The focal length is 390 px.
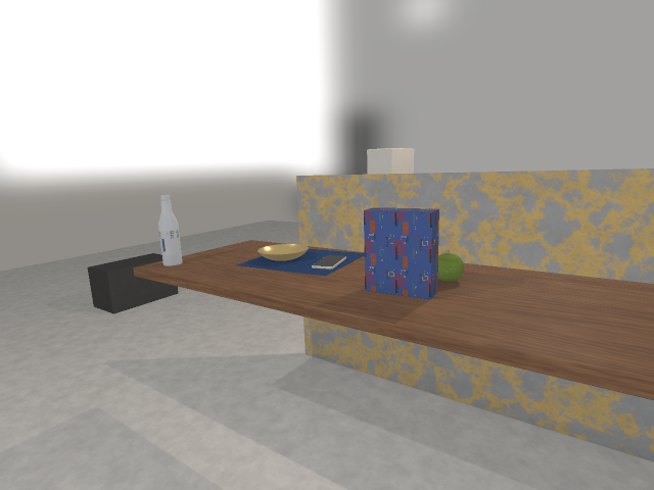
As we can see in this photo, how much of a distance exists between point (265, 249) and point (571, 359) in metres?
0.984

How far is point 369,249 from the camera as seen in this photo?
93.7cm

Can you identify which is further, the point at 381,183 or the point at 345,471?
the point at 381,183

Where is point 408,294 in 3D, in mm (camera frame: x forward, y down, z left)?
(909, 114, -187)

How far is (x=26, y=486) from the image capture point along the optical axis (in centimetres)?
129.1

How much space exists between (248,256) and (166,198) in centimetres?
33.0

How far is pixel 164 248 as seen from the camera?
128.5 centimetres

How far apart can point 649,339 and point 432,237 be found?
0.407 metres

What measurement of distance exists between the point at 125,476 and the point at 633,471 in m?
1.654

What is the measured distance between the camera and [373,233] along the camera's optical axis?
923 mm

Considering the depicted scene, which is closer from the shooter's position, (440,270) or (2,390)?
(440,270)

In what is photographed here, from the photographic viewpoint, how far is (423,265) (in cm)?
87.8

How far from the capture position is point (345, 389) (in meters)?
1.780

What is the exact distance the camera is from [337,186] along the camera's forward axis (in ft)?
5.933

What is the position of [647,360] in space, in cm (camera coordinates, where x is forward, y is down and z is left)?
(59.0, 17.3, -47.9)

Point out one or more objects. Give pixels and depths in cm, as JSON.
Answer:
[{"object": "phone", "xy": [329, 261], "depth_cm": 123.2}, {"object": "bowl", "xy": [283, 250], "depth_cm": 140.1}, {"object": "bottle", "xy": [169, 234], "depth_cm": 127.5}, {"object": "box", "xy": [402, 251], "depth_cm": 89.7}]

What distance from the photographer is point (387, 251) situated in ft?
2.999
